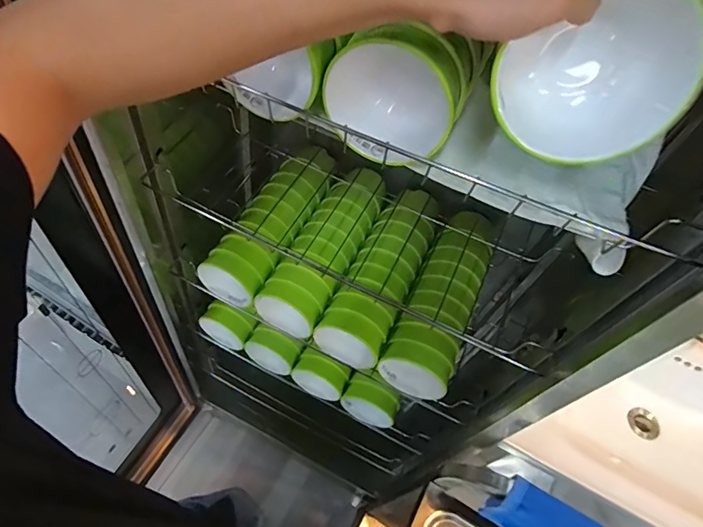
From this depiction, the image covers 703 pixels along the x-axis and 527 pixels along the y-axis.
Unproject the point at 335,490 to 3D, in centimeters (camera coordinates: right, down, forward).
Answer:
(-5.4, 65.9, 132.9)

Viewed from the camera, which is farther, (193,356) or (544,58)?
(193,356)

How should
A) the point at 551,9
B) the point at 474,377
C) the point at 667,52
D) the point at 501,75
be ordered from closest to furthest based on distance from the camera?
the point at 551,9 → the point at 667,52 → the point at 501,75 → the point at 474,377

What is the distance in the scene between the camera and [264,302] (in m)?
0.757

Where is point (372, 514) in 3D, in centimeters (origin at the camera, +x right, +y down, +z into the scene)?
(4.5, 59.9, 110.5)

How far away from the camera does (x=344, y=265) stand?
2.611 ft

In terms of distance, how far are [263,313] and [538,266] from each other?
0.465 metres

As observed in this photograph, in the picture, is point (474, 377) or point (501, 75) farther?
point (474, 377)

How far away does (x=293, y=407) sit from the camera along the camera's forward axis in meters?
1.278

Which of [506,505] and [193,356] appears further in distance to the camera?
[193,356]

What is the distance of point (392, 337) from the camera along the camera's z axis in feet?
2.428

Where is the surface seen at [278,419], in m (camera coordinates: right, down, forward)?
(-0.213, 0.443, 1.280)

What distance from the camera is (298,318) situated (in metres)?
0.753

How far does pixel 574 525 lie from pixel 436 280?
1.191 ft

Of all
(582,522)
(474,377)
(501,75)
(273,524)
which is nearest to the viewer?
(501,75)

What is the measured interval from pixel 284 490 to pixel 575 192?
3.774 ft

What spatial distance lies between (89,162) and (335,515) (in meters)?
1.172

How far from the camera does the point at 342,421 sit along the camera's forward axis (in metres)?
1.264

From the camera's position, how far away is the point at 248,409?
127.8 centimetres

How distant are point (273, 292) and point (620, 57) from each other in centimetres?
56.0

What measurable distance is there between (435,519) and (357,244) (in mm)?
445

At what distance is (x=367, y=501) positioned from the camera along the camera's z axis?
45.55 inches

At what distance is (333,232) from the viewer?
789mm
